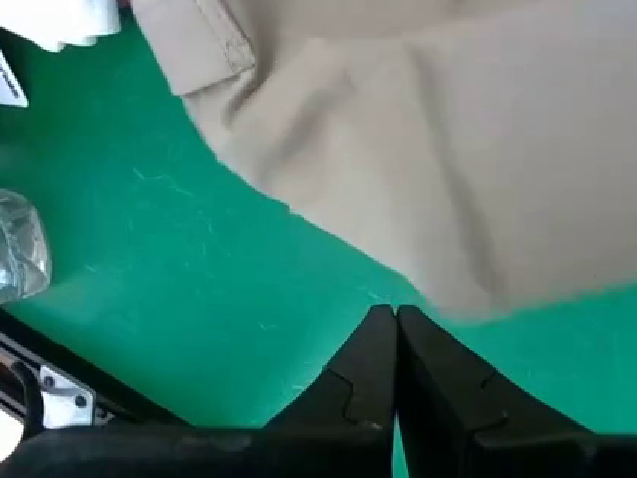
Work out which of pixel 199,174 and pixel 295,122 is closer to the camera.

Closer: pixel 295,122

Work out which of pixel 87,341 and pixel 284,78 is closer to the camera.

Closer: pixel 284,78

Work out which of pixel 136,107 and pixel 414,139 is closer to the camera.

Closer: pixel 414,139

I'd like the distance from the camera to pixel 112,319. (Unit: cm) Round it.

Estimated at 35 cm.

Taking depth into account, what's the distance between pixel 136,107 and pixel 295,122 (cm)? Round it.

Estimated: 11 cm.

